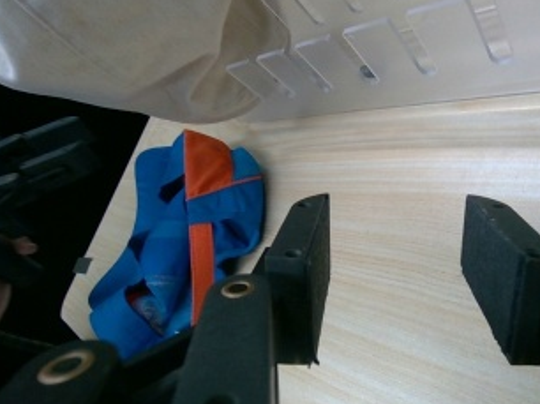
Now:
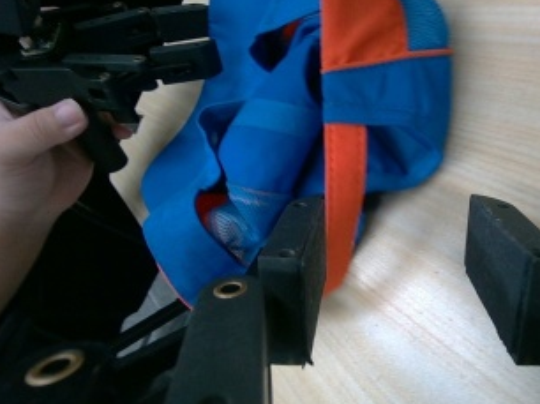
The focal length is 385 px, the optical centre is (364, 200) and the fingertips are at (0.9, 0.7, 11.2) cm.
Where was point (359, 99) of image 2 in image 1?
[206, 210]
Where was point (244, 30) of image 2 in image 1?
[155, 185]
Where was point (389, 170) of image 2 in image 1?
[236, 246]
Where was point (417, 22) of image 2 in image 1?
[239, 167]
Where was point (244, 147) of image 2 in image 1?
[153, 250]
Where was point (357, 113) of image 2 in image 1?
[206, 217]
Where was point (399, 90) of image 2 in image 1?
[227, 202]
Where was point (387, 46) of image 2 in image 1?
[220, 181]
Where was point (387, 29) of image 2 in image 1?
[220, 173]
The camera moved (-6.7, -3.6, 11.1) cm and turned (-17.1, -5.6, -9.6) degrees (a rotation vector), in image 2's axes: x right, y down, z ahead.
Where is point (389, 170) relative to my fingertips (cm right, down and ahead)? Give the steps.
Same point in image 1: (236, 246)
Lens distortion: small
Without the rotation = (236, 246) rotated by (17.1, 5.6, 9.6) degrees = (279, 112)
Parallax in x = 279 - 389 = -110 px
Pixels from centre = 279 - 364 = -85 px
Depth = (focal length · move right - pixels from centre · move ahead) / parallax = (385 · (-6.7) - (-85) · 11.1) / (-110) = (-2579.5 - (-943.5)) / (-110) = -1636 / (-110) = 14.9 cm
Right of the camera = (x - centre x) · depth / focal length = (389 - 364) · 14.9 / 385 = 1.0 cm
Down from the camera = (y - centre y) · depth / focal length = (170 - 200) · 14.9 / 385 = -1.2 cm
Offset = (right, down, depth) - fingertips = (1.0, -1.2, 14.9) - (0.9, 0.7, 11.2) = (0.1, -1.9, 3.7) cm
Between the fingers? no
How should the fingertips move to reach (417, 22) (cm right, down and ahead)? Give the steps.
Same point in image 1: (239, 167)
Lens distortion: small
Without the rotation = (239, 167) rotated by (17.1, 5.6, 9.6) degrees = (289, 28)
Parallax in x = 289 - 417 = -128 px
Pixels from centre = 289 - 364 = -75 px
Depth = (focal length · move right - pixels from centre · move ahead) / parallax = (385 · (-6.7) - (-75) · 11.1) / (-128) = (-2579.5 - (-832.5)) / (-128) = -1747 / (-128) = 13.6 cm
Right of the camera = (x - centre x) · depth / focal length = (417 - 364) · 13.6 / 385 = 1.9 cm
Down from the camera = (y - centre y) · depth / focal length = (22 - 200) · 13.6 / 385 = -6.3 cm
Offset = (right, down, depth) - fingertips = (1.9, -6.3, 13.6) - (0.9, 0.7, 11.2) = (1.0, -7.0, 2.4) cm
Between the fingers? no
